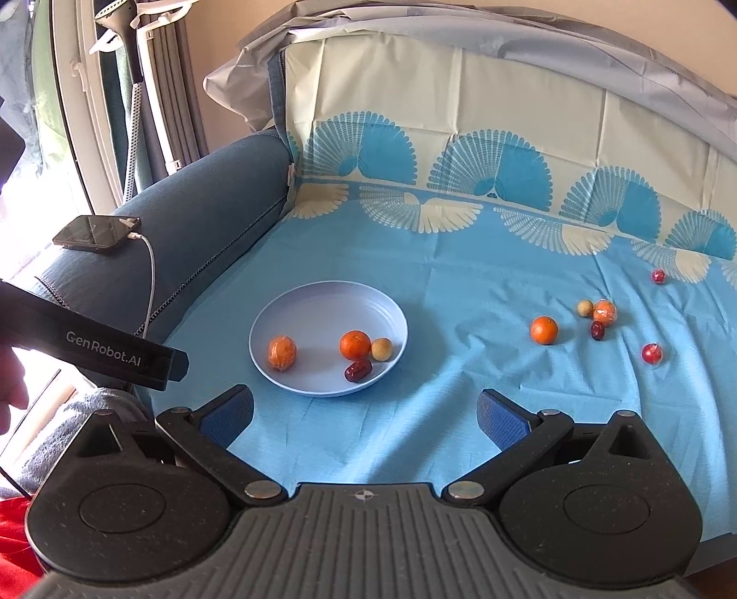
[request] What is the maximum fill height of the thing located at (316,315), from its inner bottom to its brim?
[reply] 19mm
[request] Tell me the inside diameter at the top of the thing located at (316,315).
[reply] 184mm
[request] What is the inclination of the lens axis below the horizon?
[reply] 40°
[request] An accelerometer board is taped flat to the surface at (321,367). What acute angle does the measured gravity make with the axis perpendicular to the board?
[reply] 2°
